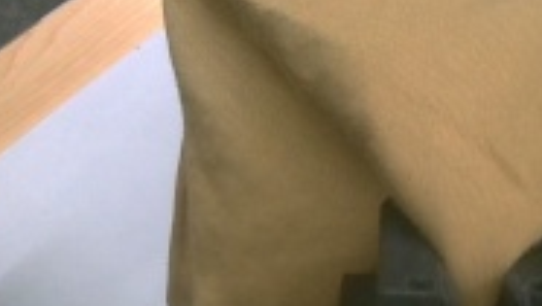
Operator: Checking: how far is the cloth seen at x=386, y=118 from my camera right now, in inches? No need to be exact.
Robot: 3 in.
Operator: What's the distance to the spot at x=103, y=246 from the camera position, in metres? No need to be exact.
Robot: 0.42 m.
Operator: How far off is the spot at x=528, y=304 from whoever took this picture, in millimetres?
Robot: 73 mm.
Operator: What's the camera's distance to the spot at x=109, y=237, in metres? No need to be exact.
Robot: 0.42 m.
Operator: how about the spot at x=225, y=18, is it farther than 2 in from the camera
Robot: Yep.
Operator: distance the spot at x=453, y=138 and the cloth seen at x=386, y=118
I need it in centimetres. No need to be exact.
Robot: 1 cm.
